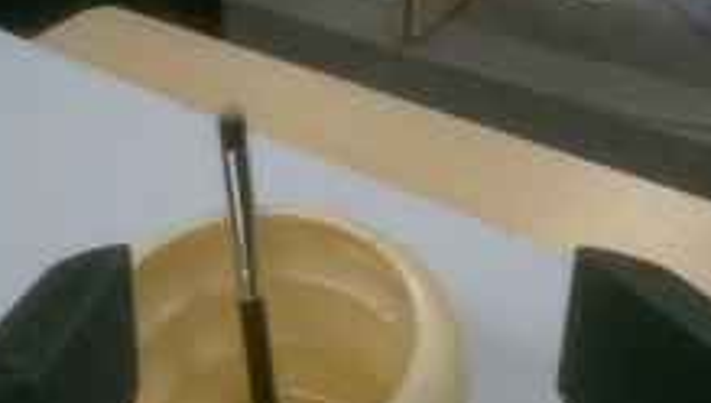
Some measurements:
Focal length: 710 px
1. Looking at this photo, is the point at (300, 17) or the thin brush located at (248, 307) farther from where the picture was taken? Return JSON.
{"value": "point at (300, 17)"}
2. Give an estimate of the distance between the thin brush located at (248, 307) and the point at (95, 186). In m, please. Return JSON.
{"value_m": 0.205}
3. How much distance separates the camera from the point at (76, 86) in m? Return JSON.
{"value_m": 0.434}
